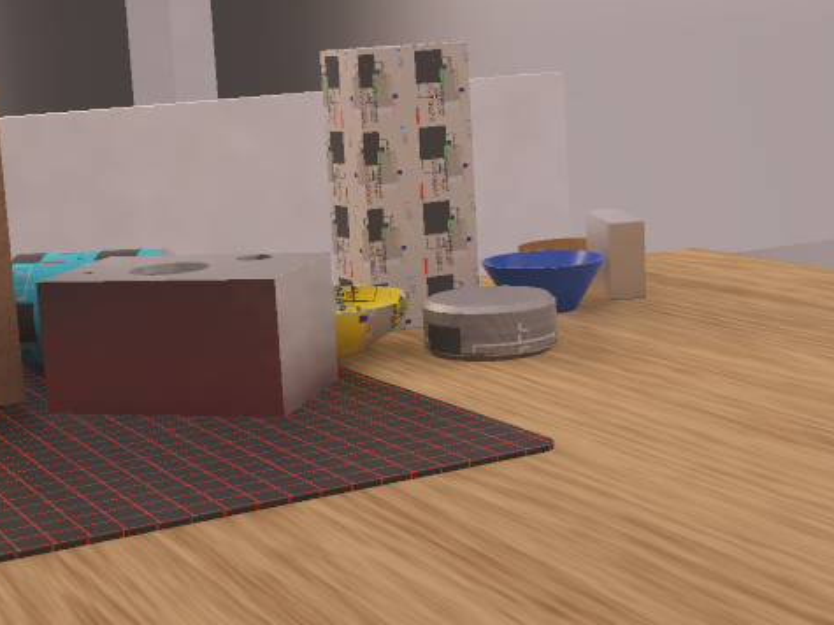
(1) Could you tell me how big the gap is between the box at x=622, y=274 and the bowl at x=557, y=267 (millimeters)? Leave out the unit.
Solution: 9
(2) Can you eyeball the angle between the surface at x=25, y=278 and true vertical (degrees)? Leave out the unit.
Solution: 43
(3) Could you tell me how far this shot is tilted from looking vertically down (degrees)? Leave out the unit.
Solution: 80
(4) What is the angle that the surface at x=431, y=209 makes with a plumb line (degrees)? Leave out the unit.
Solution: 0
